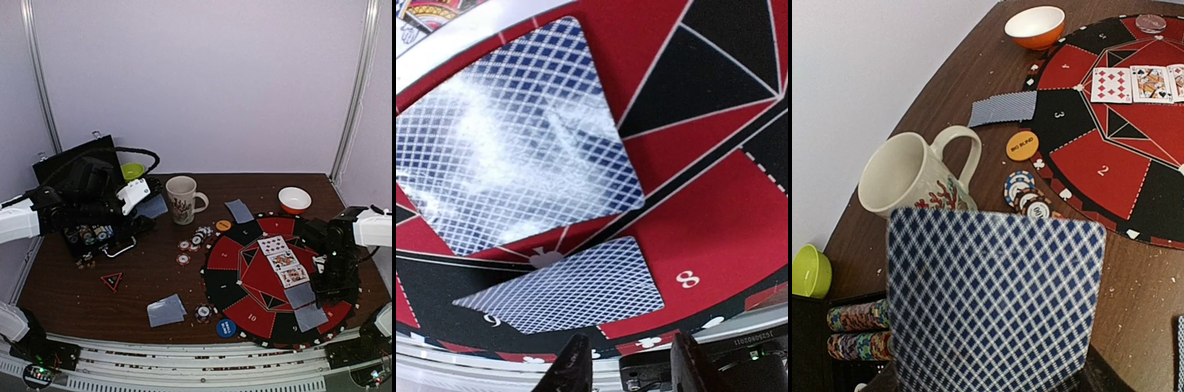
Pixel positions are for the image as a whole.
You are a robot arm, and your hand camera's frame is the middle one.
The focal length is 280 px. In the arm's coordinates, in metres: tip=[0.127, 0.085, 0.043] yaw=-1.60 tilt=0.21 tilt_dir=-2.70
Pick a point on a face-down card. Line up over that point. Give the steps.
Face-down card: pixel (570, 285)
Going straight down, the gripper lands at: (623, 281)
Error right in the image ≈ -0.024 m
Error up in the image ≈ 0.000 m
Image right, in the arm's axes = (cos(yaw), sin(yaw)) = (cos(-1.60), sin(-1.60)) = (-0.029, -1.000)
Image up, in the arm's axes = (-sin(yaw), cos(yaw)) = (1.000, -0.029)
Move = error right × image right + error up × image up = -0.024 × (-0.029, -1.000) + 0.000 × (1.000, -0.029) = (0.001, 0.024) m
New position = tip + move = (0.127, 0.085) + (0.001, 0.024) = (0.128, 0.109) m
Distance to move = √(0.001² + 0.024²) = 0.024 m
Lined up to begin with (within 0.02 m)? 0.024 ≥ 0.02, so no
